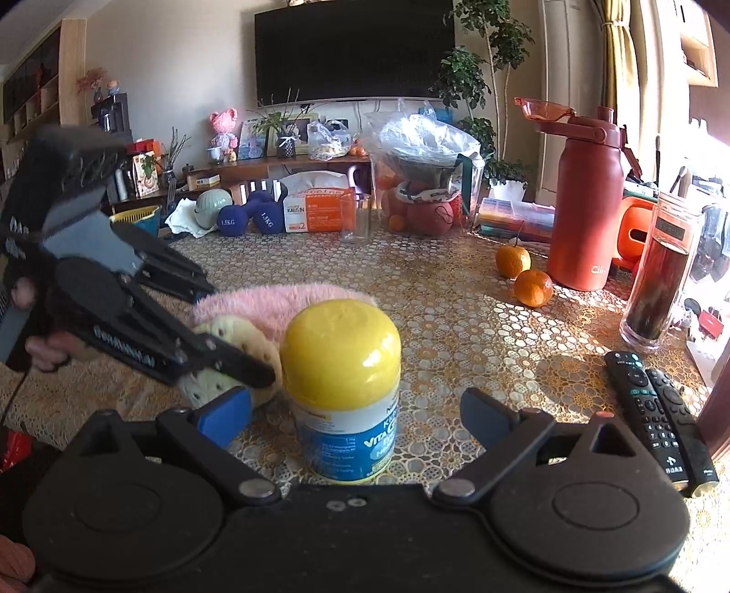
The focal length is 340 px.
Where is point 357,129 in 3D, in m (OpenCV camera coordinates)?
(0.002, -1.082, 1.824)

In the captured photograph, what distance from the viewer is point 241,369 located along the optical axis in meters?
0.168

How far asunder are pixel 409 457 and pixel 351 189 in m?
0.506

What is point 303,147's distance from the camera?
5.931 ft

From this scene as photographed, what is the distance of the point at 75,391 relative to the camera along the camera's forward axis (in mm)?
256

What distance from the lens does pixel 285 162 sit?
1755mm

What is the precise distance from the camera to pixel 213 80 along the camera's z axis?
1.778 m

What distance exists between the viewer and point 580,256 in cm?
38.1

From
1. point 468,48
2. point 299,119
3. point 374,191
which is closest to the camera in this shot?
point 374,191

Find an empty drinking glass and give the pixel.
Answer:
(356, 217)

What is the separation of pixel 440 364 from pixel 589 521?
0.843ft

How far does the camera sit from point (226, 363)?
0.163 metres

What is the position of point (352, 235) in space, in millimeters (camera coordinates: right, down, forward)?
(-8, -123, 546)

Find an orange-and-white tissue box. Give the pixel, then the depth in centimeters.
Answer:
(313,208), 57.8 centimeters

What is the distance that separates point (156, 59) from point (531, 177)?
2.748m

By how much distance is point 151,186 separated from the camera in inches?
81.08

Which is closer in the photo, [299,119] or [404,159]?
[404,159]

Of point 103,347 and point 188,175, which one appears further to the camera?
point 188,175

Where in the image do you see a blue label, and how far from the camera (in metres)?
[344,451], 0.167 metres

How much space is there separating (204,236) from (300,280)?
0.323 metres

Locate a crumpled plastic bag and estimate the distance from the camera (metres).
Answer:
(420, 137), 0.496 metres
